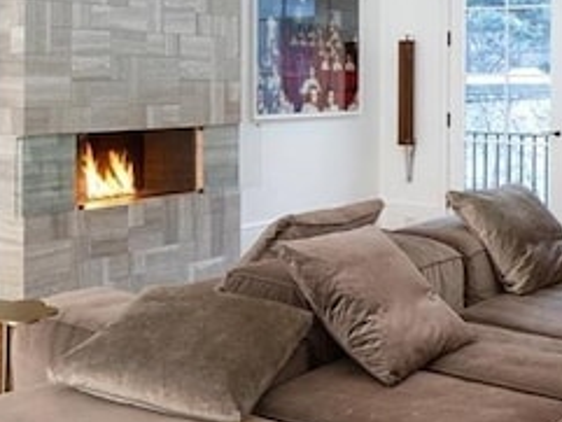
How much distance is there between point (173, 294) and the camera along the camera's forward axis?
309cm

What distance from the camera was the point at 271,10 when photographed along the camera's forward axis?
700 centimetres

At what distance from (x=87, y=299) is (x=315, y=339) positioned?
2.97 ft

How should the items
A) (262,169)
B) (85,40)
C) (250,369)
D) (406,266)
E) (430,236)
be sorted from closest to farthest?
(250,369), (406,266), (430,236), (85,40), (262,169)

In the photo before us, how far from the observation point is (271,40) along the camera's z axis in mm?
7053

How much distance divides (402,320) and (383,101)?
5382 mm

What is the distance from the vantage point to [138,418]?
2.69 m

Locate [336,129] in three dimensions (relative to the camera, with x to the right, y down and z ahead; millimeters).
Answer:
(455, -676, 7913)

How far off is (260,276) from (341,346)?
0.37m

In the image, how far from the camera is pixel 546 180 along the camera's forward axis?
7568 mm

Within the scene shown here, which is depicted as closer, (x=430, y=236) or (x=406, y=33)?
(x=430, y=236)

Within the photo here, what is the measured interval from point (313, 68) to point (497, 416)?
507 centimetres

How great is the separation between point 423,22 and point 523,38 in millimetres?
906

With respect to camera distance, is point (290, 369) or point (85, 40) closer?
point (290, 369)

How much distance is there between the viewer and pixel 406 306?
323 centimetres

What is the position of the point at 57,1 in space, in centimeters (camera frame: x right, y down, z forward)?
(-123, -115, 516)

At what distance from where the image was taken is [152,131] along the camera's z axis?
20.2 ft

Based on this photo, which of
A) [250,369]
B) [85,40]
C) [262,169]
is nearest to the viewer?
[250,369]

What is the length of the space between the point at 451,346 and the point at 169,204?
3.01 metres

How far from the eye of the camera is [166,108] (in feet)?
19.5

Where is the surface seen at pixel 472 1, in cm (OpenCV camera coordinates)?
(156, -172, 787)

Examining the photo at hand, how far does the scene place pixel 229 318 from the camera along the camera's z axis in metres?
2.93
